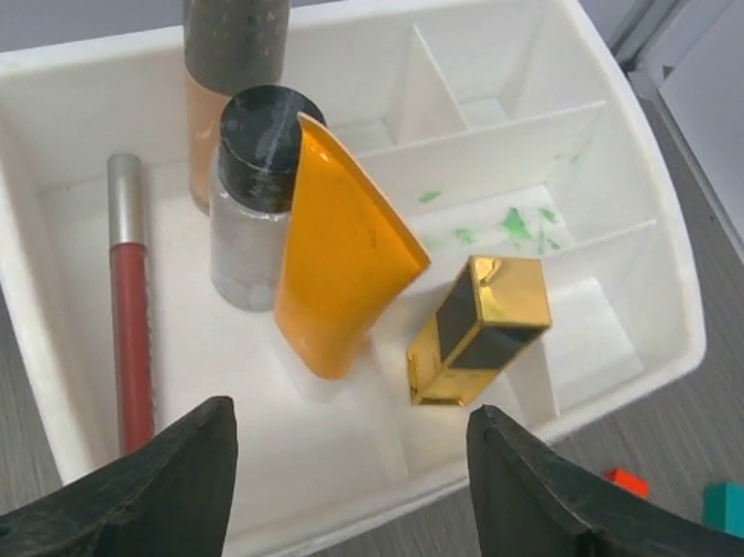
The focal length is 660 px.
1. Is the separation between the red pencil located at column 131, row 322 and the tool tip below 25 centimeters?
Yes.
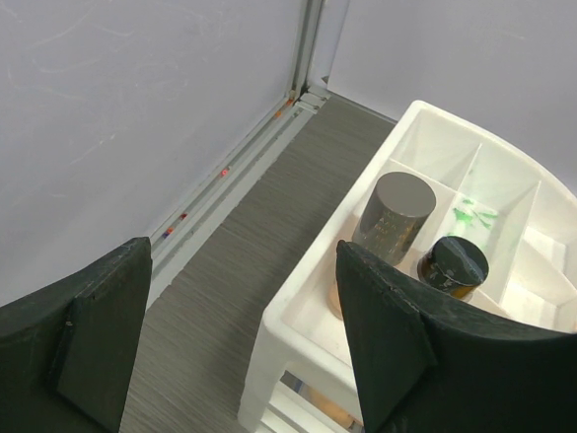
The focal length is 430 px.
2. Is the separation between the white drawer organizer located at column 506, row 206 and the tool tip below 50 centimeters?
Yes.
